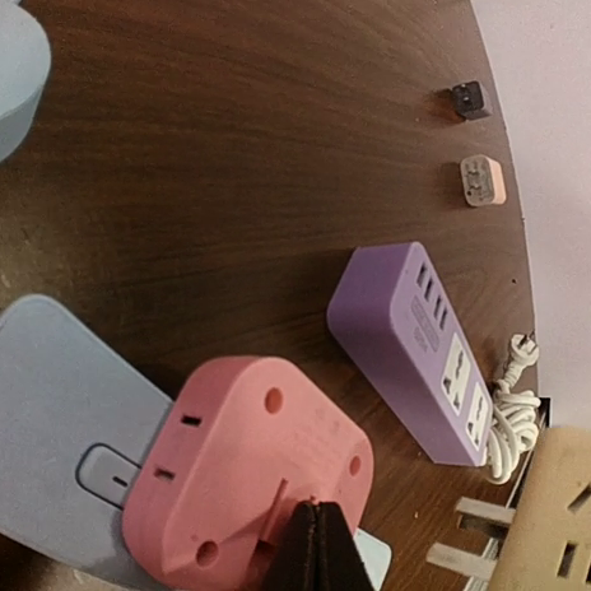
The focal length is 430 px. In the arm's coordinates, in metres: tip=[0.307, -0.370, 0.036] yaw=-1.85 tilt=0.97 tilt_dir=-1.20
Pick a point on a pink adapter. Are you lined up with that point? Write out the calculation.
Pink adapter: at (250, 477)
Spot straight below the gripper: (198, 473)
Offset right in the image ≈ -0.017 m (as if seen from straight overhead; perspective puts the point's pixel right of the landing spot)
Offset up in the image ≈ 0.014 m
Image right, in the arm's axes = (cos(yaw), sin(yaw)) = (cos(-1.85), sin(-1.85)) = (-0.276, -0.961)
Image up, in the arm's axes = (-sin(yaw), cos(yaw)) = (0.961, -0.276)
Move = offset right × image right + offset up × image up = -0.017 × (-0.276, -0.961) + 0.014 × (0.961, -0.276) = (0.018, 0.012) m
Goal = tip + move = (0.307, -0.370) + (0.018, 0.012) = (0.325, -0.358) m
Distance to move = √(0.018² + 0.012²) = 0.022 m
Lined up (within 0.02 m)? 0.022 ≥ 0.02, so no
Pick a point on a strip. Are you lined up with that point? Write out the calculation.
Strip: at (22, 424)
Spot straight below the gripper: (198, 473)
Offset right in the image ≈ -0.059 m
Offset up in the image ≈ 0.026 m
Image right, in the arm's axes = (cos(yaw), sin(yaw)) = (cos(-1.85), sin(-1.85)) = (-0.276, -0.961)
Image up, in the arm's axes = (-sin(yaw), cos(yaw)) = (0.961, -0.276)
Move = offset right × image right + offset up × image up = -0.059 × (-0.276, -0.961) + 0.026 × (0.961, -0.276) = (0.041, 0.050) m
Goal = tip + move = (0.307, -0.370) + (0.041, 0.050) = (0.348, -0.320) m
Distance to move = √(0.041² + 0.050²) = 0.065 m
Lined up (within 0.02 m)? 0.065 ≥ 0.02, so no
